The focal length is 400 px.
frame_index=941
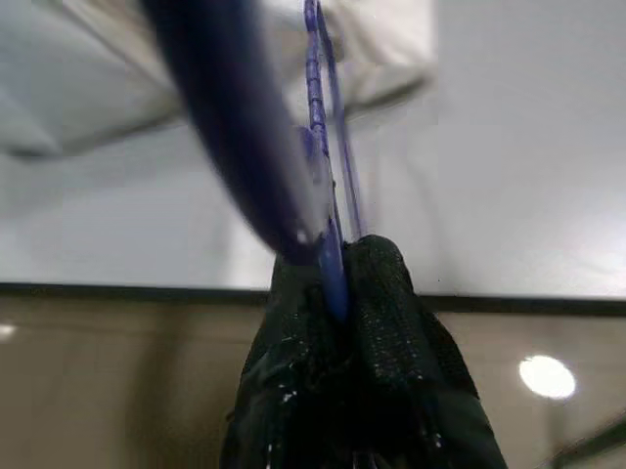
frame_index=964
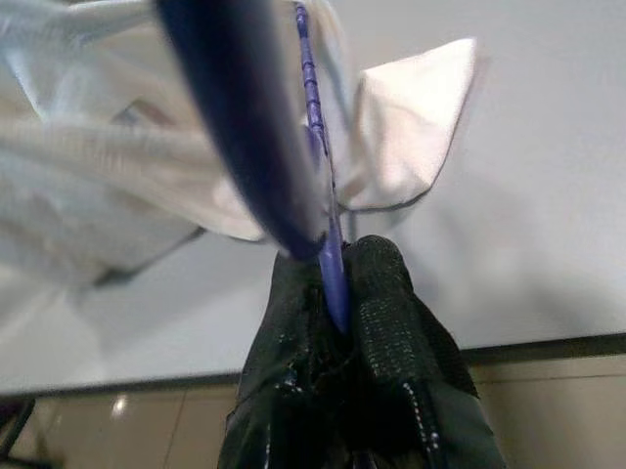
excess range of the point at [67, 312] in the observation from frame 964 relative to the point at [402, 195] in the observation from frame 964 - 87 mm
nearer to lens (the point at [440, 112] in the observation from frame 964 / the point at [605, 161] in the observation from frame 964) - the point at [605, 161] in the observation from frame 964
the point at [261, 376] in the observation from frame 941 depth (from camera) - 58 mm
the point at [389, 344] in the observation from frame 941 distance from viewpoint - 61 mm
